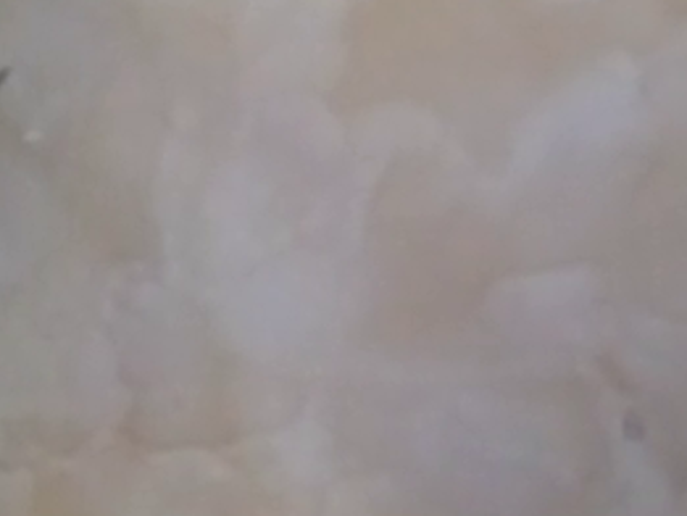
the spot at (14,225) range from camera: 191 mm
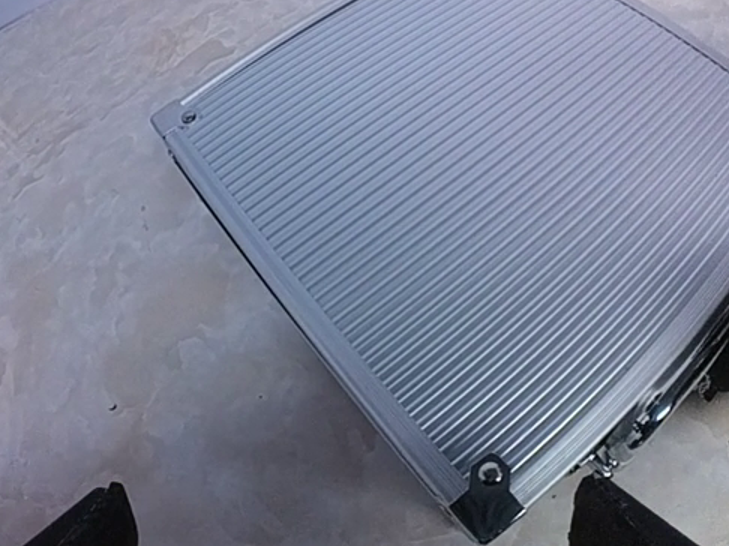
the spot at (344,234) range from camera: 168 mm
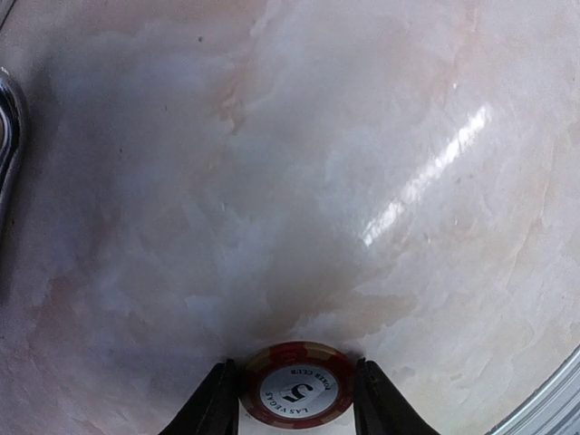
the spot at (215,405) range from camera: 69 mm
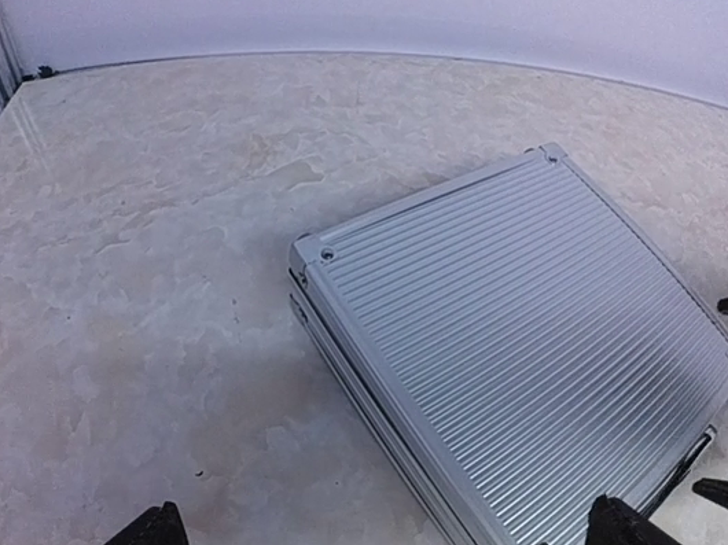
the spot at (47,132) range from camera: 388 mm
